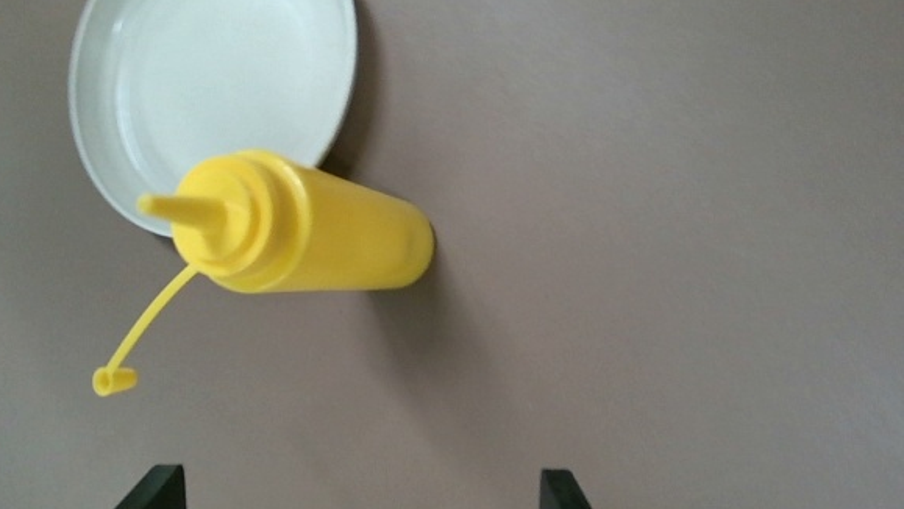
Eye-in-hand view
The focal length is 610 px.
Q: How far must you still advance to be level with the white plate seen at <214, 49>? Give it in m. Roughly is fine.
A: It's 0.23 metres.
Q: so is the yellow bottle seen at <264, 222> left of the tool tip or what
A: yes
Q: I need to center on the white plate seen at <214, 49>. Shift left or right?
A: Left for the white plate seen at <214, 49>.
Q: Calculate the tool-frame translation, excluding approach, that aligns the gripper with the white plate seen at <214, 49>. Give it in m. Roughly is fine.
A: Move the gripper 0.11 metres left and 0.17 metres up.
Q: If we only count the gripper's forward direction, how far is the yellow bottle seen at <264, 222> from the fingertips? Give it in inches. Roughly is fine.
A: Estimated 1 inch.
